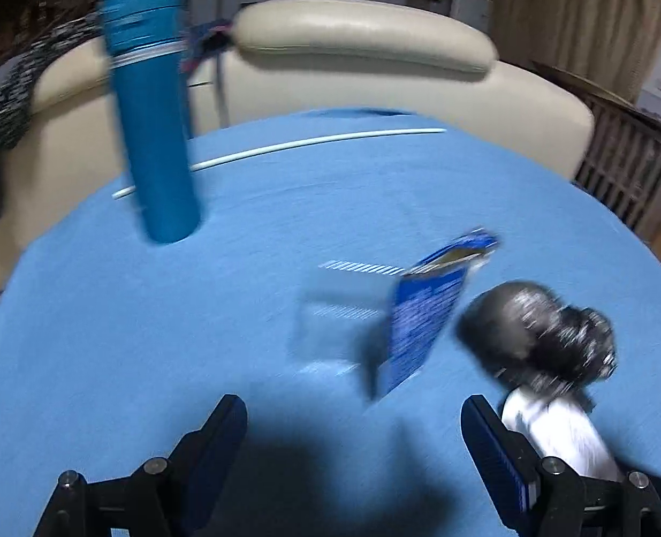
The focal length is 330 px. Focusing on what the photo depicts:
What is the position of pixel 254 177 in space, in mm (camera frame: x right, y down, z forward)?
(-89, -108, 371)

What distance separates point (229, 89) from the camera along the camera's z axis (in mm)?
553

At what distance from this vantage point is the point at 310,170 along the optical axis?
1.273 ft

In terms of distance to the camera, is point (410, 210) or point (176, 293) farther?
point (410, 210)

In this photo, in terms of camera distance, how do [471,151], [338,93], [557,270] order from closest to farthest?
[557,270] → [471,151] → [338,93]

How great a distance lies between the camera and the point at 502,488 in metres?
0.065

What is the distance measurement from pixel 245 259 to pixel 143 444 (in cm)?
15.8

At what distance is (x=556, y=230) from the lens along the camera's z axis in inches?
13.21

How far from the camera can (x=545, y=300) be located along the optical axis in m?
0.168

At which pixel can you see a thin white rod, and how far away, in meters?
(299, 143), 0.454 meters

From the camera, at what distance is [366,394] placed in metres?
0.174

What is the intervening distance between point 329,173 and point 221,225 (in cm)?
15.2

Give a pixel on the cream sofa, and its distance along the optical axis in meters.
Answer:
[363, 47], 0.499 meters

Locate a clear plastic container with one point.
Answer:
(331,325)

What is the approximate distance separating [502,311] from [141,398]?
21.8 cm

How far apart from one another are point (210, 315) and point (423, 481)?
0.168 m

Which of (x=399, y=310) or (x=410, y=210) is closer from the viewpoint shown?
(x=399, y=310)

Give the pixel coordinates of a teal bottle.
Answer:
(154,116)

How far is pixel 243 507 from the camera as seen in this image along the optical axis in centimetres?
12.2

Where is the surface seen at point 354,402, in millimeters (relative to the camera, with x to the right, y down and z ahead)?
(13, 73, 170)

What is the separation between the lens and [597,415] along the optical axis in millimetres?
156
